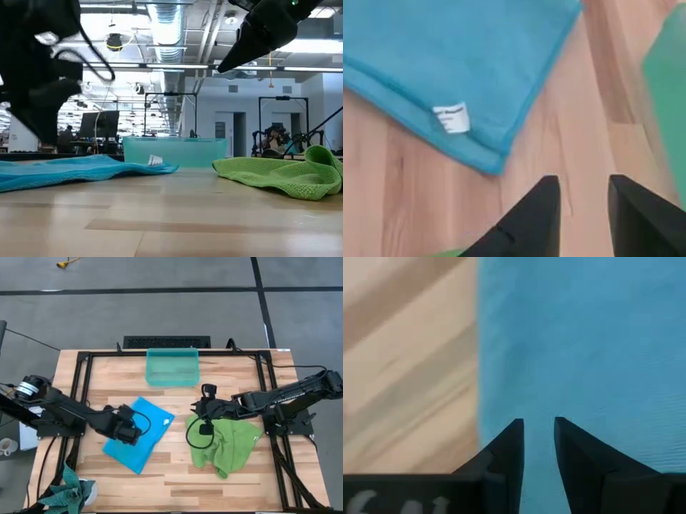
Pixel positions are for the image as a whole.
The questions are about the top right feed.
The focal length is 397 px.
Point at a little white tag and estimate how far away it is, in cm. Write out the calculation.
Position in the image: (451, 119)
Opposite edges: (440, 121), (469, 116)
Size in the image = sqrt((469 - 440)^2 + (121 - 116)^2) = 29 px
Real size: about 2.1 cm
Depth = focal length * real size / size in the image = 397 * 2.1 / 29 = 28.7 cm
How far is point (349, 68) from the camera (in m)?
0.282
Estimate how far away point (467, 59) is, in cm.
32.1
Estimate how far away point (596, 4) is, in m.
0.411
